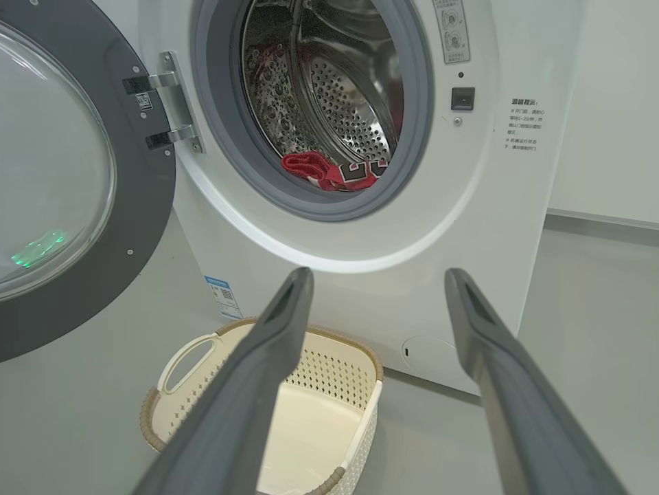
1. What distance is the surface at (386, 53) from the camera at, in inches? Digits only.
25.0
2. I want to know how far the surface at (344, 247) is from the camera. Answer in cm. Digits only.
48.4
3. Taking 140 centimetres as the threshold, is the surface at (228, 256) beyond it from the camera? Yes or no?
no
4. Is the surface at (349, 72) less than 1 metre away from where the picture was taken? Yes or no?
yes
